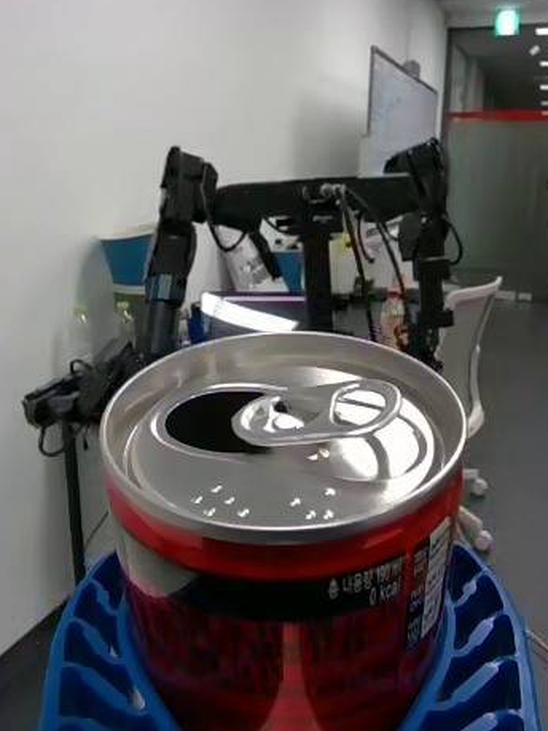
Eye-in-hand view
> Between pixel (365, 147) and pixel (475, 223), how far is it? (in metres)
about 3.955 metres
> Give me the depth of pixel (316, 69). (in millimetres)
about 3077 millimetres
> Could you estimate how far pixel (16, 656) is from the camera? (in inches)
about 67.7 inches
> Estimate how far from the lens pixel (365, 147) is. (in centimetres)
about 295.9 centimetres
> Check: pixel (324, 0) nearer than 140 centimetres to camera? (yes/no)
no
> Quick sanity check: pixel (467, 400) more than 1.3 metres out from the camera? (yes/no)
yes
